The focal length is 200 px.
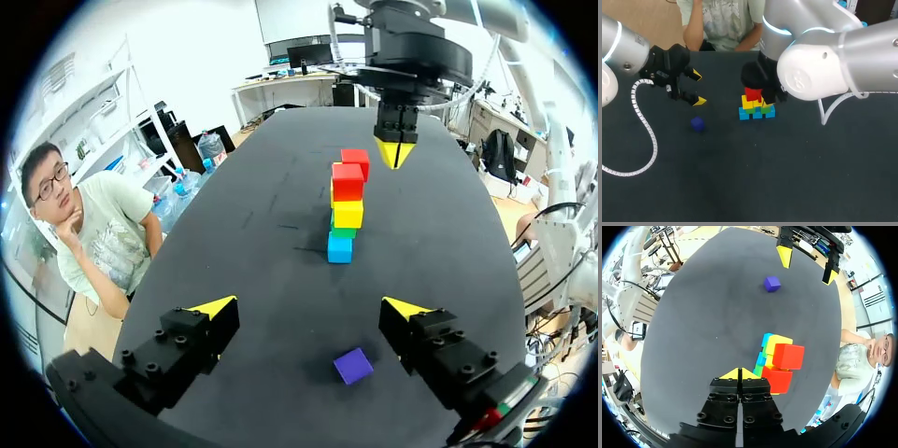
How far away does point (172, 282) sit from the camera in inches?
10.50

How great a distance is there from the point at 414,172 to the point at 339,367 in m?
0.387

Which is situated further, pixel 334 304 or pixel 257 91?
pixel 257 91

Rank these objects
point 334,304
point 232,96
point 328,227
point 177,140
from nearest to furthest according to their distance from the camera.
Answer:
point 334,304, point 328,227, point 177,140, point 232,96

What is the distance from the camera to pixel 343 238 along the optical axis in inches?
9.54

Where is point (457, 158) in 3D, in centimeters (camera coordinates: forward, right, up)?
(39.4, 40.8, 19.0)

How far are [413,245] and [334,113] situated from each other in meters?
0.603

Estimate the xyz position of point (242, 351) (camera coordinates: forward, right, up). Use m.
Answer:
(0.196, -0.080, -0.150)

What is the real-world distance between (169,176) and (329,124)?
4.776 feet

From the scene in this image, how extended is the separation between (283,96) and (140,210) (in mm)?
3068

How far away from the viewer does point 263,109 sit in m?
2.948

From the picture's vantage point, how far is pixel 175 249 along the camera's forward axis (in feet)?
1.027

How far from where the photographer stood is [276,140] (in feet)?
1.746

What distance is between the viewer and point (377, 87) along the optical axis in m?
0.139

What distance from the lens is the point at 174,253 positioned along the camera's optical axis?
306 millimetres

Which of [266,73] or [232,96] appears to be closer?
[266,73]

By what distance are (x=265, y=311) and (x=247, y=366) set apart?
77mm

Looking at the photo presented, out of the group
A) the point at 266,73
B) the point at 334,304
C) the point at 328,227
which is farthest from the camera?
the point at 266,73

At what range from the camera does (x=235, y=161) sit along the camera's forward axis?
1.591 ft

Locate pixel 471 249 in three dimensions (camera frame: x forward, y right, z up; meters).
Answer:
(0.234, 0.264, -0.035)

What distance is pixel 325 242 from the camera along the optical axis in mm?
285

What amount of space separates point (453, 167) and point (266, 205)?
0.445 metres

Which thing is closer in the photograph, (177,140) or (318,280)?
(318,280)
